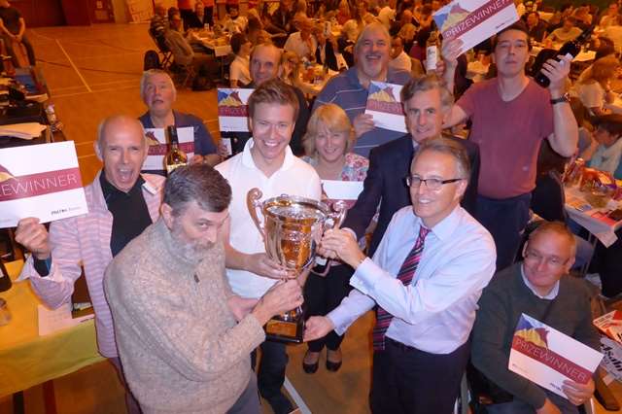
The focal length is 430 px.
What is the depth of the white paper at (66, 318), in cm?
237.7
